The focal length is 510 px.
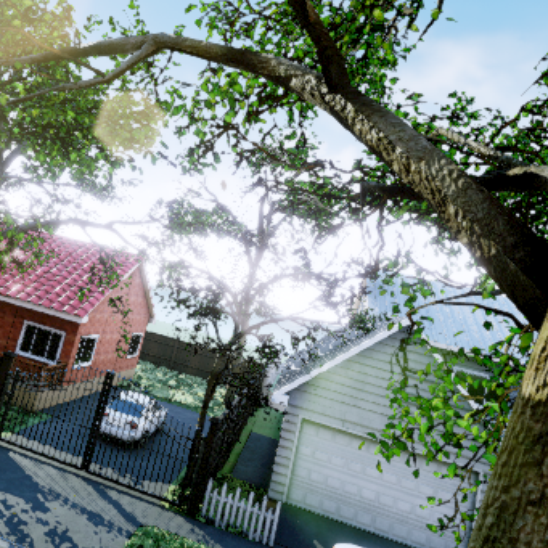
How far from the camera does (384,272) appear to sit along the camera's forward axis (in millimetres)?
27208

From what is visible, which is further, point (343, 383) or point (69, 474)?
point (343, 383)

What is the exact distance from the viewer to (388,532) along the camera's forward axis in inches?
658

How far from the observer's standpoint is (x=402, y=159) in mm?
3217

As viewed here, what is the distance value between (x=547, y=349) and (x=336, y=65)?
227cm

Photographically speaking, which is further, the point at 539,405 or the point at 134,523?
the point at 134,523

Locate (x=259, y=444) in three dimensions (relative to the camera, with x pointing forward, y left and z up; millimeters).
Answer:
(24948, 930, -7496)

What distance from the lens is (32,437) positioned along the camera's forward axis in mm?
16690

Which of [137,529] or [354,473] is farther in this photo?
[354,473]

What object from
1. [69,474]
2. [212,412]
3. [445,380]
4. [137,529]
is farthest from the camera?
[212,412]

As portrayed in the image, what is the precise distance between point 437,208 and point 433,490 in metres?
15.5

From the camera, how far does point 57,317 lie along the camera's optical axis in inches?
839

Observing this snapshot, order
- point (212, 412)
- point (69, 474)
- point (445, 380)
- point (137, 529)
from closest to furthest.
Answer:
point (445, 380), point (137, 529), point (69, 474), point (212, 412)

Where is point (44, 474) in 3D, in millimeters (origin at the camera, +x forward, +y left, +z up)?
(14469, 6507, -5531)

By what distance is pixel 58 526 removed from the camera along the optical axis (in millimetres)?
12224

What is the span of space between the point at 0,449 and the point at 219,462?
22.7 feet

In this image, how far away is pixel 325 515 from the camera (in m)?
16.8

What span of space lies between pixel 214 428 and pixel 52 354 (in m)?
9.82

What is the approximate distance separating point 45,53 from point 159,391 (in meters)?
25.3

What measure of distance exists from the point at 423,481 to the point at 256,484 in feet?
18.3

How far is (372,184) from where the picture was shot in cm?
448

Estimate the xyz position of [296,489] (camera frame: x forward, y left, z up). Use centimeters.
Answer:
(1690, -46, -628)

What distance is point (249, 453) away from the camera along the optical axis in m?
22.8
